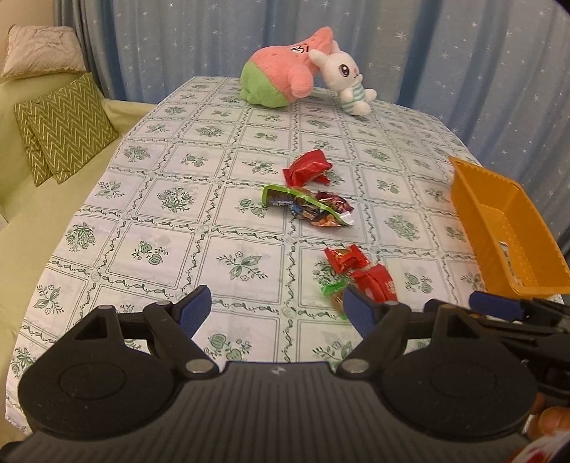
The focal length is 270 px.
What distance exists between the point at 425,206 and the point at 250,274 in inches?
11.56

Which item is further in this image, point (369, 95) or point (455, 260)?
point (369, 95)

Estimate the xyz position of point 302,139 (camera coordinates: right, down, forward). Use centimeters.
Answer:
(4.4, -15.1, 45.1)

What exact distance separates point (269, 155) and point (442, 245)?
0.292 metres

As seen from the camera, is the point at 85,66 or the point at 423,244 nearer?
the point at 423,244

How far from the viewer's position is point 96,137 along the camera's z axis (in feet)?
2.960

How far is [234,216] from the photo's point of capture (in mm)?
314

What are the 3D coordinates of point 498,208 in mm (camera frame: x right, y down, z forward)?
(449, -34, 402)

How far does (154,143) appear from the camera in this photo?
40.1 cm

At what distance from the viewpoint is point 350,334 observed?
0.228m

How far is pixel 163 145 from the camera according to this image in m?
0.400

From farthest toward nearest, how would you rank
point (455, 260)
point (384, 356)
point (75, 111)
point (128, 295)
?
point (75, 111)
point (455, 260)
point (128, 295)
point (384, 356)

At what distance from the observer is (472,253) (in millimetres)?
314

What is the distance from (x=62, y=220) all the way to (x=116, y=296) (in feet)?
2.466

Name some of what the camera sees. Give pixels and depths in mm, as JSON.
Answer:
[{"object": "pink plush", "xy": [278, 77], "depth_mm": 464}]

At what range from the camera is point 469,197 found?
1.052 feet

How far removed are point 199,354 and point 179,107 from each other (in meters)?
0.558

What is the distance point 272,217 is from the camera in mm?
319
